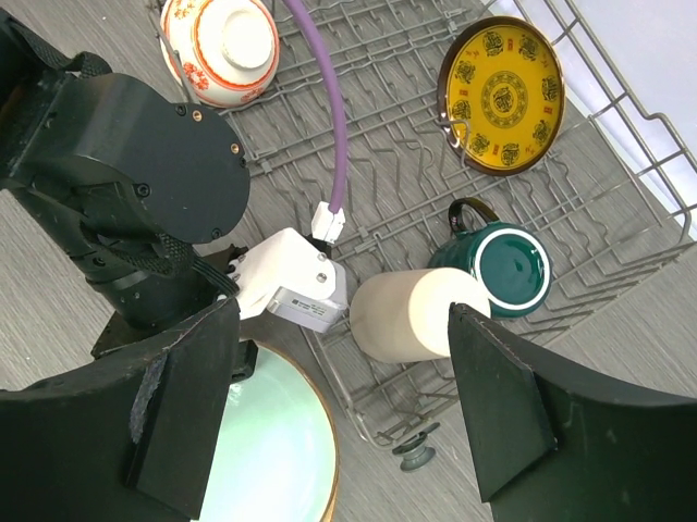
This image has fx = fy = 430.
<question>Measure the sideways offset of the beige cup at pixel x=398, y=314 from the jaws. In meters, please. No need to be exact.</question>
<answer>That's 0.04 meters right.</answer>
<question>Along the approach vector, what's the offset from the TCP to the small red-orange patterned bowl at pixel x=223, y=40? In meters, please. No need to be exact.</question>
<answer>The small red-orange patterned bowl at pixel x=223, y=40: 0.29 meters.</answer>
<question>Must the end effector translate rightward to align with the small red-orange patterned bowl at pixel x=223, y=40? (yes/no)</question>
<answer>No.</answer>
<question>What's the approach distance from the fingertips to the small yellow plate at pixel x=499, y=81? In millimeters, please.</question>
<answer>326 millimeters ahead.</answer>
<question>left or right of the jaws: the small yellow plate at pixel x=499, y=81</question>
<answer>Right, as far as I can tell.</answer>
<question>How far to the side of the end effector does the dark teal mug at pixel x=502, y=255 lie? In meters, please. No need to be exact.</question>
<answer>About 0.13 meters right.</answer>
